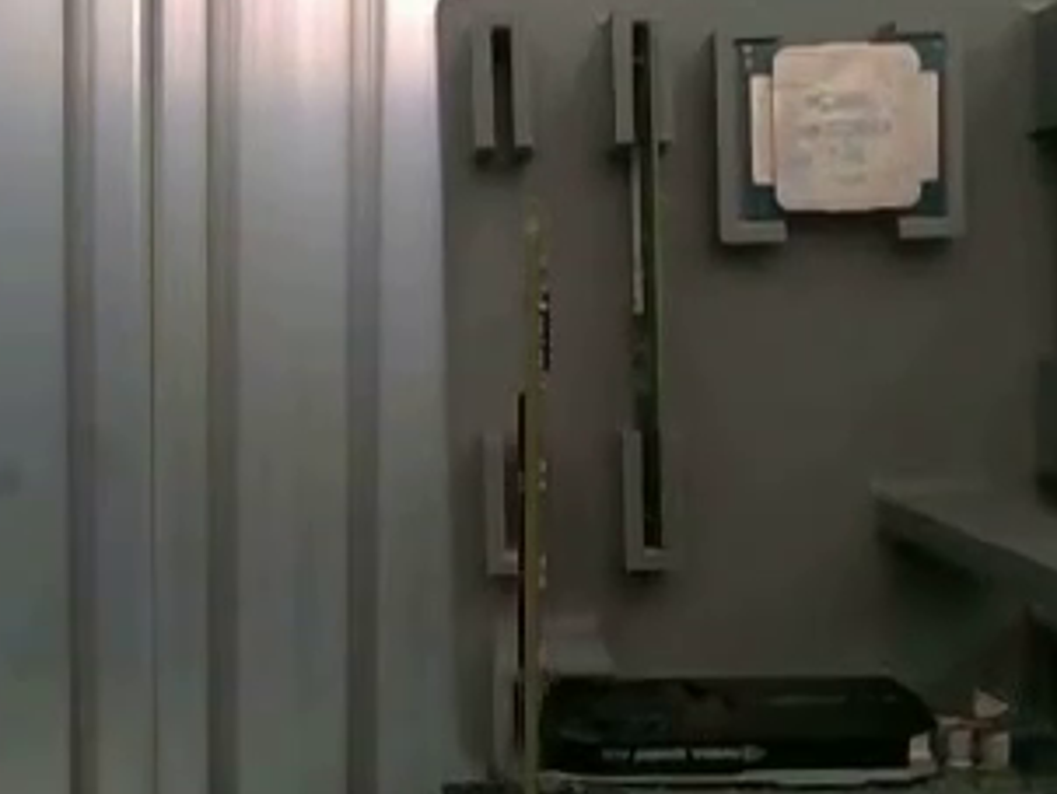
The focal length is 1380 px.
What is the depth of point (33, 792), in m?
0.39
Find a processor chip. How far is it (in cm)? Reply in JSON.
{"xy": [855, 103], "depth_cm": 35.4}
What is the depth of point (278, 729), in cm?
38.4
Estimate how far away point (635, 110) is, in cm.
35.2
